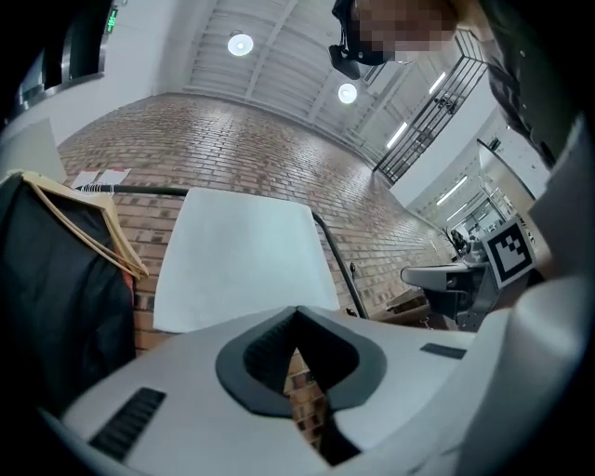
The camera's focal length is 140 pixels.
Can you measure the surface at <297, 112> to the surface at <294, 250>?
~4.719 m

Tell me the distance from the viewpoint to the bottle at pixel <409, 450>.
Bottle not visible

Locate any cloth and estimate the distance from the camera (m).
<243, 256>, 0.320 m

